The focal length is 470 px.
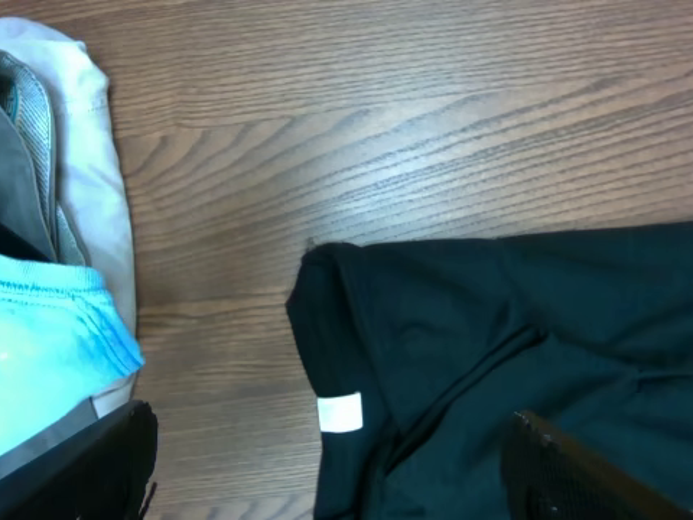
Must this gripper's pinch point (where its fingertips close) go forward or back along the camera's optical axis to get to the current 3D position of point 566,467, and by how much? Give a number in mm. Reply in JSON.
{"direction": "back", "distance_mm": 23}

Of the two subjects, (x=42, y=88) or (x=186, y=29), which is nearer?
(x=42, y=88)

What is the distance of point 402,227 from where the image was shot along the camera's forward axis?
34.9 centimetres

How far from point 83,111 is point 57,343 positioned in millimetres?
158

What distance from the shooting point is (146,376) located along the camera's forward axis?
13.67 inches

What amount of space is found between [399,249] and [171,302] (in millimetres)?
173

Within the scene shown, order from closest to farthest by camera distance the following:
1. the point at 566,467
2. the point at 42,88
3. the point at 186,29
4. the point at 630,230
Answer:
the point at 566,467 → the point at 42,88 → the point at 186,29 → the point at 630,230

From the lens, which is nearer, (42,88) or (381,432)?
(42,88)

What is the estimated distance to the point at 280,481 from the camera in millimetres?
360

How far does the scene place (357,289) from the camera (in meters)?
0.335

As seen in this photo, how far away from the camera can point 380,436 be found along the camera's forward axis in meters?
0.345

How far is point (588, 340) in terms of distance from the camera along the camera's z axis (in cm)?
34.9

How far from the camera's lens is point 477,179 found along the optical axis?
350 millimetres

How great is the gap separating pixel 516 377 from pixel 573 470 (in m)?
0.296

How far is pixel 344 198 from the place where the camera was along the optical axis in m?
0.345

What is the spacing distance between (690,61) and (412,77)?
208 millimetres

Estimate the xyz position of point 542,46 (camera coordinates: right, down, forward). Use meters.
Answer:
(0.142, -0.155, 0.345)

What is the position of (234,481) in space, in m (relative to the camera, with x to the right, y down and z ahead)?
(-0.087, 0.171, 0.358)

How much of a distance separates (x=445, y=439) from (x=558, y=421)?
0.273 feet

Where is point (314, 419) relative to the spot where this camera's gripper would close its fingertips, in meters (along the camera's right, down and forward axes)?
(-0.021, 0.088, 0.262)

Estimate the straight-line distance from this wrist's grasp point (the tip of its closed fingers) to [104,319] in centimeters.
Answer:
18.8

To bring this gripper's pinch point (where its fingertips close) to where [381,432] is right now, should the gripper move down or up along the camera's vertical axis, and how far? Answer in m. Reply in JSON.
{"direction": "down", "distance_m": 0.093}

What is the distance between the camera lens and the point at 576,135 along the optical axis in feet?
1.153

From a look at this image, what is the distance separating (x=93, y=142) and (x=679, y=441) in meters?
0.470

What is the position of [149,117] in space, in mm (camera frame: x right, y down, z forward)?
(-142, -102, 333)

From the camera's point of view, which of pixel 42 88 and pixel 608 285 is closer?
pixel 42 88

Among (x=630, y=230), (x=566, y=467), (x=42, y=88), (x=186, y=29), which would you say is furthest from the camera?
(x=630, y=230)
